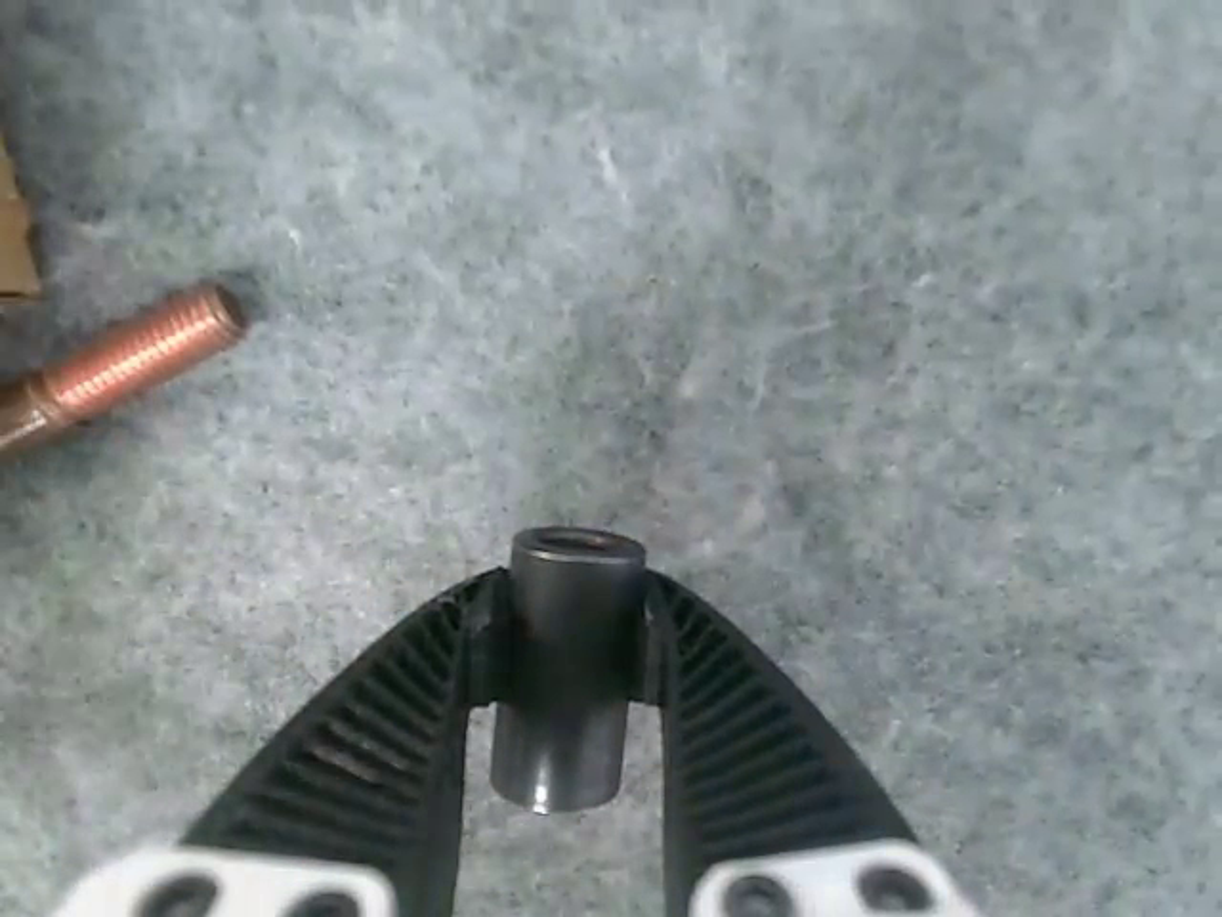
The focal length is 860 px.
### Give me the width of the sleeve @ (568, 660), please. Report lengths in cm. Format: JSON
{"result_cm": 1.8}

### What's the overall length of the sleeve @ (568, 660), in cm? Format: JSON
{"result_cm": 3.9}

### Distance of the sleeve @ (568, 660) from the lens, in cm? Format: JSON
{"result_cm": 11.5}

